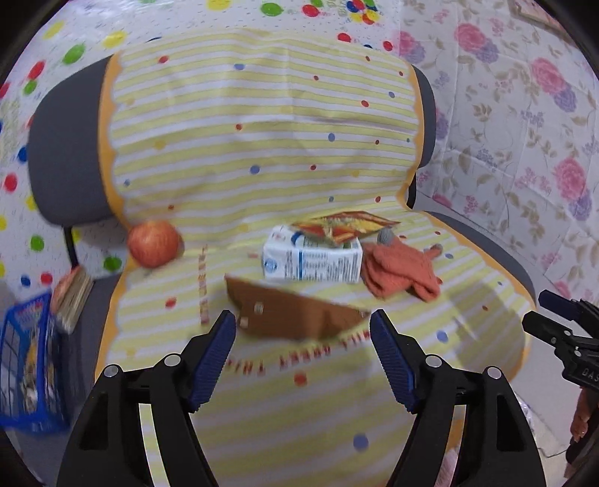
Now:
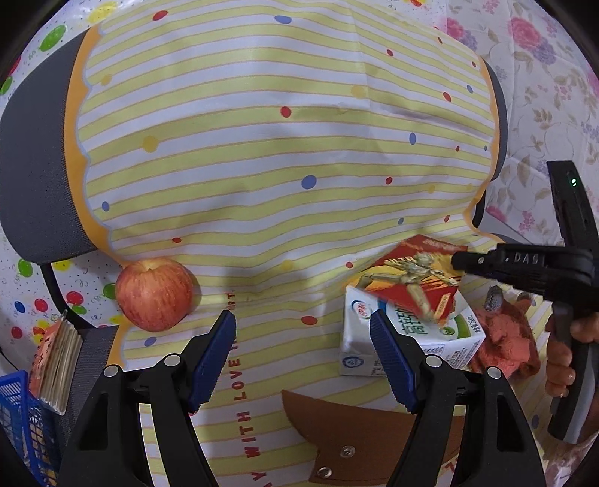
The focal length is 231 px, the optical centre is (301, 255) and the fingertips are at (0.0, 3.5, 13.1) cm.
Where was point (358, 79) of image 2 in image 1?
[286, 101]
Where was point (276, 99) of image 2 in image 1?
[233, 119]
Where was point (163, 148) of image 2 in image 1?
[167, 148]
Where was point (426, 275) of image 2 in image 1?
[341, 225]
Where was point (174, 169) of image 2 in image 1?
[173, 160]
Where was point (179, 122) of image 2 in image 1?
[177, 133]
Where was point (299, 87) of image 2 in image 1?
[247, 111]
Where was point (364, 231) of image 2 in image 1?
[299, 205]
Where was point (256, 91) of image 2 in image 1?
[221, 115]
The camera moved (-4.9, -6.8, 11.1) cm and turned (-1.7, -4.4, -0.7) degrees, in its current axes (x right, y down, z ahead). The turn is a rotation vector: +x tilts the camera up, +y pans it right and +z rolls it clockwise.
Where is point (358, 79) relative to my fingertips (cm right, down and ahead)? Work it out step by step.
Match in image 1: (286, 101)
Lens distortion: too large to triangulate
Depth by eye ≈ 16.2 cm
Right of the camera ≈ 5.3 cm
Down from the camera ≈ -16.2 cm
From the fingertips = (right, down, depth) - fingertips = (5.3, -16.2, 16.2) - (0.0, 3.5, 13.1) = (5.3, -19.7, 3.1) cm
Would the fingertips close on that exact spot? no
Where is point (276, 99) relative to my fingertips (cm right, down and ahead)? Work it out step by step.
Match in image 1: (233, 119)
Lens distortion: too large to triangulate
Depth by eye ≈ 15.0 cm
Right of the camera ≈ -1.9 cm
Down from the camera ≈ -12.2 cm
From the fingertips = (right, down, depth) - fingertips = (-1.9, -12.2, 15.0) - (0.0, 3.5, 13.1) = (-1.9, -15.7, 1.9) cm
Would the fingertips close on that exact spot? no
